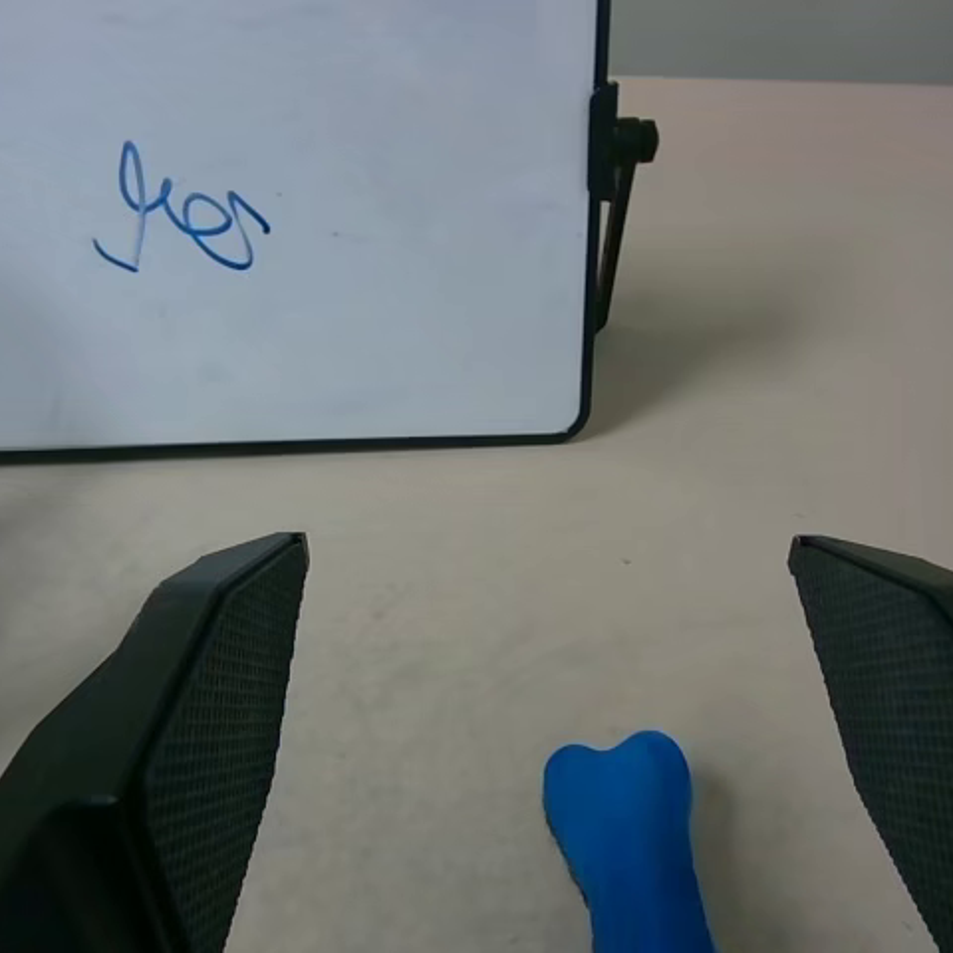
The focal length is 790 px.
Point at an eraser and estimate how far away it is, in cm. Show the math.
Location: (630, 832)
Opposite edges: (564, 858), (692, 839)
Size in the image = √((692 - 564)² + (858 - 839)²) = 129 px
Real size ≈ 2.8 cm
Depth = focal length × real size / size in the image = 790 × 2.8 / 129 = 17.1 cm
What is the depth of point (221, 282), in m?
0.262
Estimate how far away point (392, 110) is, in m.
0.243
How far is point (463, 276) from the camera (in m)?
0.265
